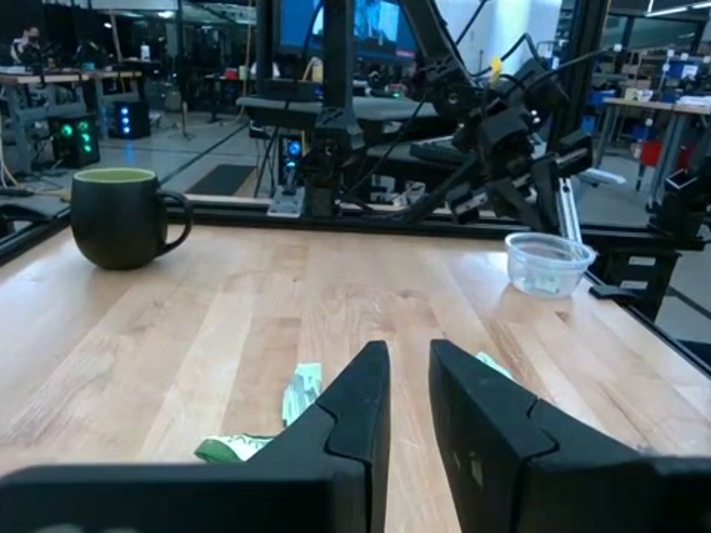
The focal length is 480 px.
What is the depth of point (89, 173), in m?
0.543
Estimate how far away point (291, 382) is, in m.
0.386
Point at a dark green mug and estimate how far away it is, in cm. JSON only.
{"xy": [117, 199], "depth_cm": 51.7}
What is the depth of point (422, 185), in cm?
107.6
